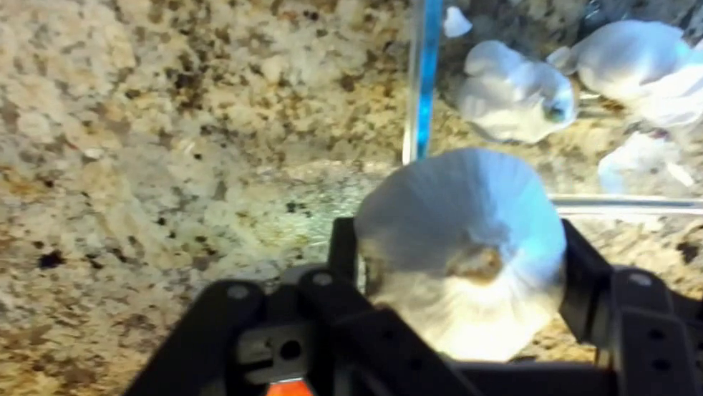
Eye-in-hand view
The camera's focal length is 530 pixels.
Range to the speckled tabletop at (x=132, y=76), in cm? Roughly is fine. Number only.
26
How much farther away does point (x=149, y=235) sit than the garlic bulb at (x=459, y=256), in cm? Roughly is fine. Number only.
18
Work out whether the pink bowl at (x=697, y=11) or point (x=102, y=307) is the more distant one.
no pink bowl visible
Kindly provide the distance between point (x=317, y=8) and point (x=692, y=152). Report lengths in cm. Roughly is fine. Number only.
22
Does the camera see point (x=676, y=76) at a greater distance than point (x=125, y=379)?
no
